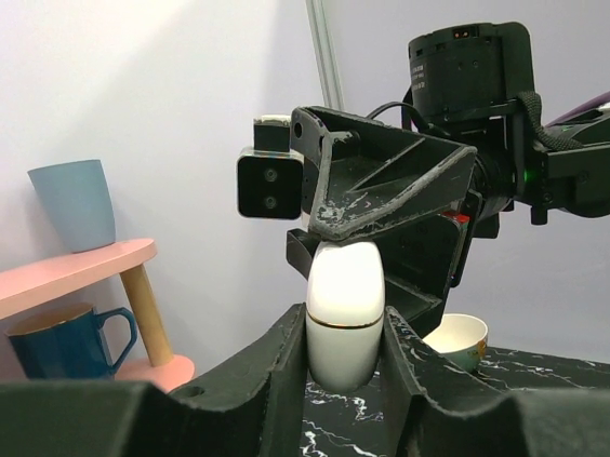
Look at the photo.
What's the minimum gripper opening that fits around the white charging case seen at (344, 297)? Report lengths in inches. Something like 0.8 in.
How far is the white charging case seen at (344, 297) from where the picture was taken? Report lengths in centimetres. 11.1 cm, roughly.
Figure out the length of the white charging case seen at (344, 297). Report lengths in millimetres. around 42 mm
